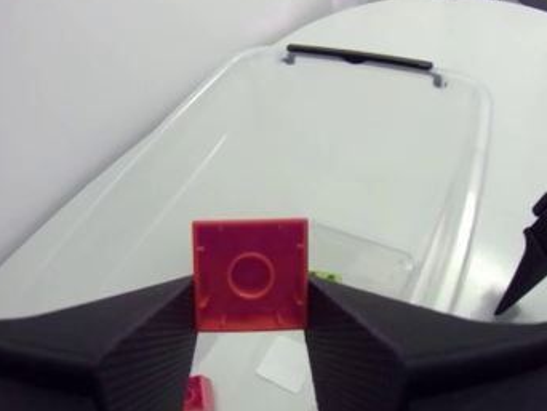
Determine whether the red duplo brick is wider than 0.05 m. (Y/N)
=> N.
Give me the range from the camera to the red duplo brick. Reply in plain English.
=> The camera depth at the red duplo brick is 0.102 m.
